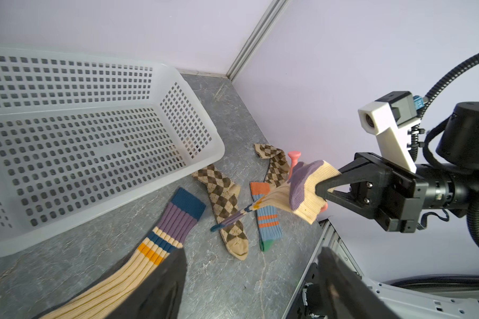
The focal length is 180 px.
**In the picture, would the basket seen at (103, 127) be moved right or left to get to the dark-brown argyle sock seen at (223, 189)?**
right

**If the robot picked up the basket seen at (103, 127), which way would it have to carry it in the image to reach the dark-brown argyle sock seen at (223, 189), down or up?**
down

**Quick check: if the gripper pushes 100 mm straight ahead, do the fingertips go beyond the dark-brown argyle sock seen at (223, 189)?**
no

